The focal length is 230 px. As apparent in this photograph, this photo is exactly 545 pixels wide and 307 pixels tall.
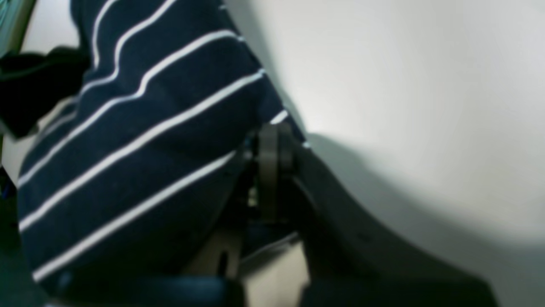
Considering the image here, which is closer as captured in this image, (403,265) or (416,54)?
(403,265)

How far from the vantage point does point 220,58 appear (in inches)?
5.84

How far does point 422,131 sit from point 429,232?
0.139ft

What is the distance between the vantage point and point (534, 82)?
8.3cm

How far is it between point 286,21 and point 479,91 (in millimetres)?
100

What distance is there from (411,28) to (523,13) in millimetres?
38

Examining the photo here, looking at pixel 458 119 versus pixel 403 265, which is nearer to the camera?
pixel 403 265

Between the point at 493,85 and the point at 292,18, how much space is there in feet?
0.326

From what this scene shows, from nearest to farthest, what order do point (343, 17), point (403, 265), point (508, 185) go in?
point (403, 265) → point (508, 185) → point (343, 17)

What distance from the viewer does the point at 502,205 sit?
0.085 metres

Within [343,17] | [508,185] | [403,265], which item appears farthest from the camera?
[343,17]

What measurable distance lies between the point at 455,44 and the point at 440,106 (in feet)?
0.086

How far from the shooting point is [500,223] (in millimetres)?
86

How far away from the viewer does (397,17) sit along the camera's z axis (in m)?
0.107

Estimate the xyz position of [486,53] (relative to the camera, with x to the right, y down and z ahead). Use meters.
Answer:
(0.084, -0.039, 0.091)

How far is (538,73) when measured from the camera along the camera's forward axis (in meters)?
0.083

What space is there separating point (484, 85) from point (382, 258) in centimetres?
8.7

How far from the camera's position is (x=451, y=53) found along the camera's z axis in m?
0.096

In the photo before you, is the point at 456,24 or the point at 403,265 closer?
the point at 403,265

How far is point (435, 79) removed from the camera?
0.098m

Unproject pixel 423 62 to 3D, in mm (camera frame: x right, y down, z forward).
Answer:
(65, -39, 101)

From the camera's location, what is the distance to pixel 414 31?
0.103 m

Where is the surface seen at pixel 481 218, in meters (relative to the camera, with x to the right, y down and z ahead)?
(0.080, 0.025, 0.088)
